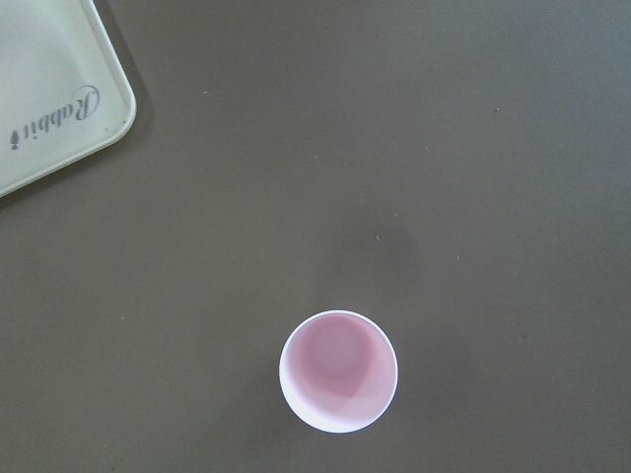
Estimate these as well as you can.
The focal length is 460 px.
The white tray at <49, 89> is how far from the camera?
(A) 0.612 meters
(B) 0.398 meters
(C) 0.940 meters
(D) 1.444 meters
B
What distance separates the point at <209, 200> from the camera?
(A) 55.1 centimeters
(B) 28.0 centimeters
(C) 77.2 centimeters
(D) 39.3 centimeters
D
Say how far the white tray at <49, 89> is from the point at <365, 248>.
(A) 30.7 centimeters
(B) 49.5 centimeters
A
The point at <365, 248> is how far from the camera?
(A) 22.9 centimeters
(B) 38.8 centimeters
B
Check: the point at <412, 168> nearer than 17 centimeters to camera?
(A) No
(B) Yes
A
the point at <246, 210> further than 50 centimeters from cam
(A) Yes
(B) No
B
